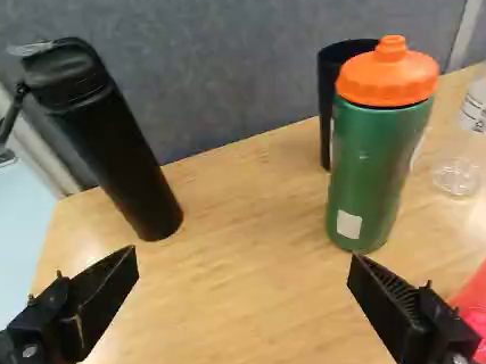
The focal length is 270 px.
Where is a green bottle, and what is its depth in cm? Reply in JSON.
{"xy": [385, 84], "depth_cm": 18.6}
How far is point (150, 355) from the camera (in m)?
0.278
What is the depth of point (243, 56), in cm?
46.1
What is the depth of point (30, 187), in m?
1.837
